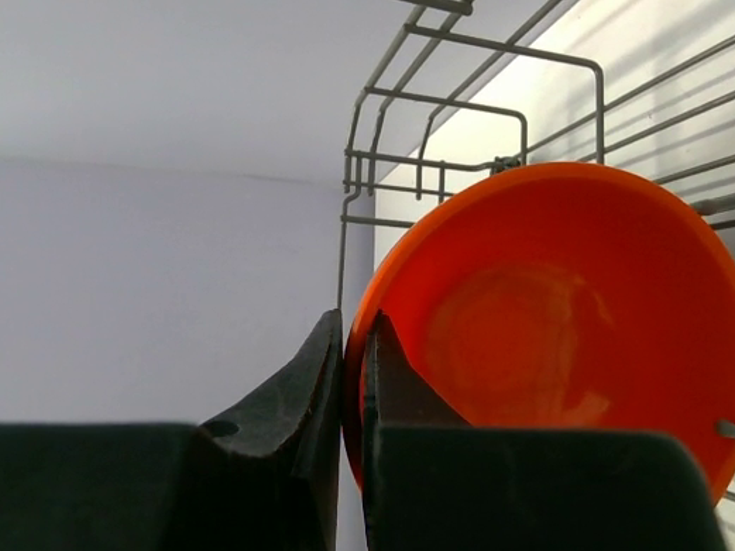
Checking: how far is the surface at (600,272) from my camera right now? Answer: 174 millimetres
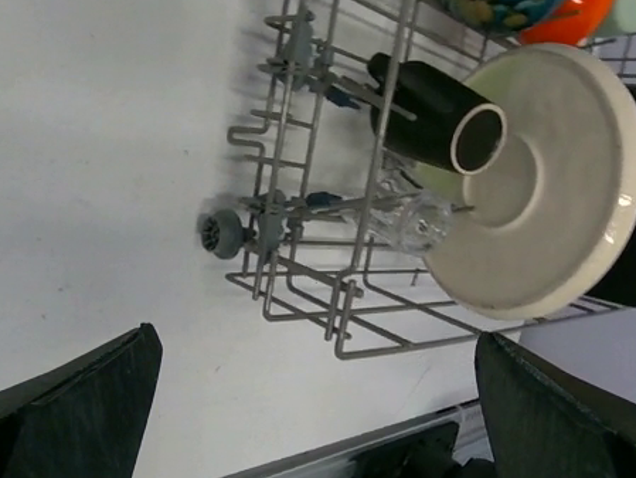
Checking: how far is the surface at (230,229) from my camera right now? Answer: 394 millimetres
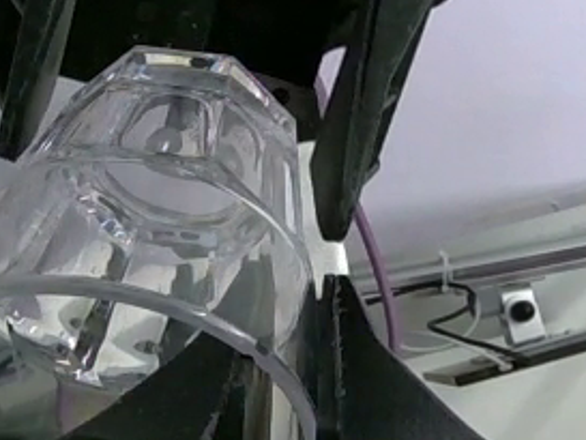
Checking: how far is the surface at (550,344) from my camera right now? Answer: 822 millimetres
